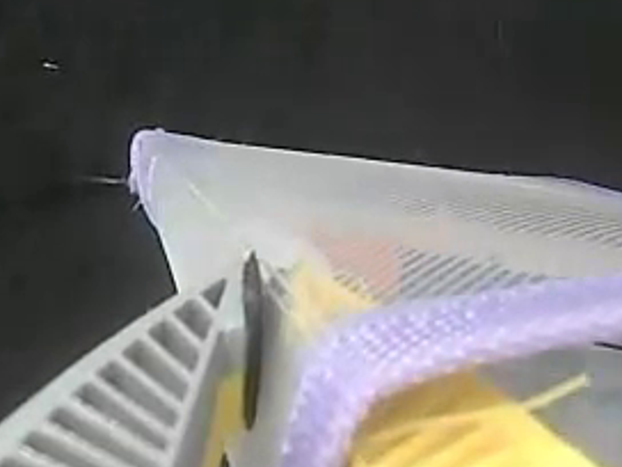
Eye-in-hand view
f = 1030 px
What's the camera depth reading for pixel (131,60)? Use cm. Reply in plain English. The depth is 32.1 centimetres.
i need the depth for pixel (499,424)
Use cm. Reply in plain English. It's roughly 10.3 centimetres from the lens.
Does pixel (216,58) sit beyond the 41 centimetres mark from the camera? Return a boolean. False
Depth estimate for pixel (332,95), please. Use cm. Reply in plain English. 32.4 centimetres or so.
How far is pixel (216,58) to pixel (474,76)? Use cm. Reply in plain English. That's roughly 8.3 centimetres.
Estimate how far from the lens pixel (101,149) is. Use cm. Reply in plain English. I'd say 31.5 centimetres.
